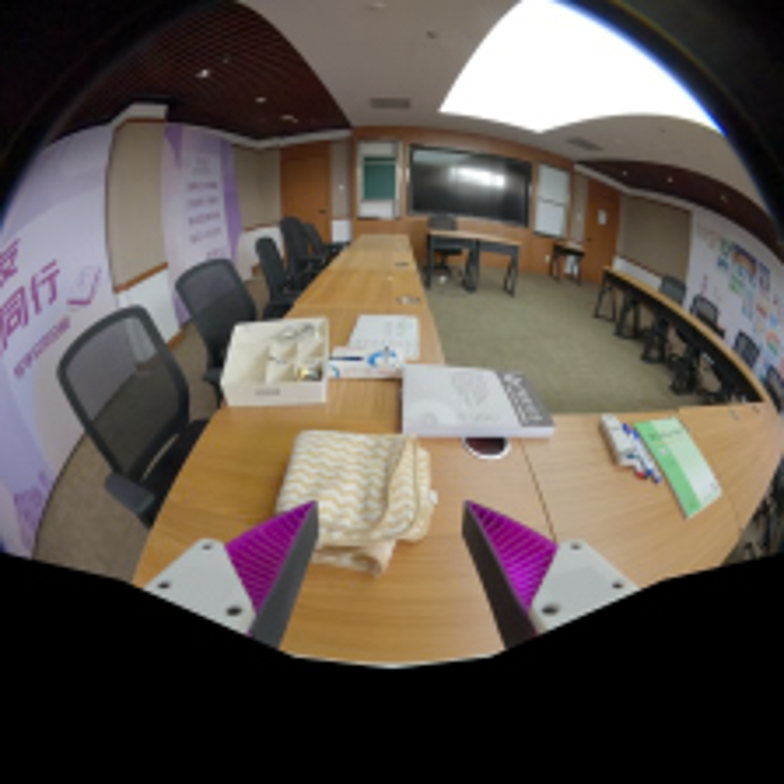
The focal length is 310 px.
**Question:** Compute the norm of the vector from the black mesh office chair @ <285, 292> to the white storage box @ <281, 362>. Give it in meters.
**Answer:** 1.491m

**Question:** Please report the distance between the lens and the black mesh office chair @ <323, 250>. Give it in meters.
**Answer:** 2.701m

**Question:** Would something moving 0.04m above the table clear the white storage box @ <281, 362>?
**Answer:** no

